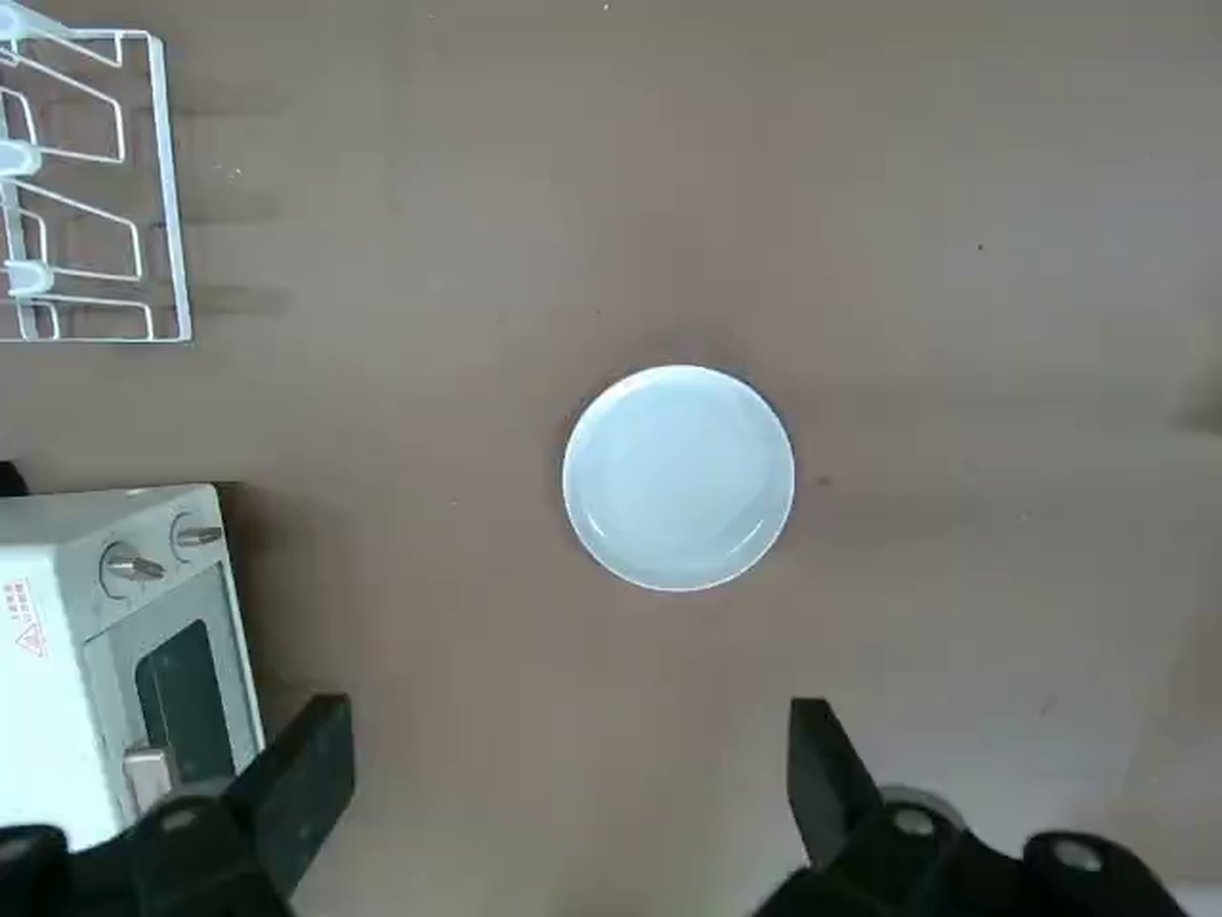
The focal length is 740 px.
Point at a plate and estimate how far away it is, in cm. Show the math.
Position in the image: (676, 457)
Edges: (564, 478), (793, 478)
Apparent size = 793 - 564 = 229 px
Real size ≈ 18.3 cm
Depth = focal length × real size / apparent size = 740 × 18.3 / 229 = 59.1 cm
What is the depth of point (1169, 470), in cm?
59.8
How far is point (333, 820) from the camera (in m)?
0.130
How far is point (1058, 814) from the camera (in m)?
0.662
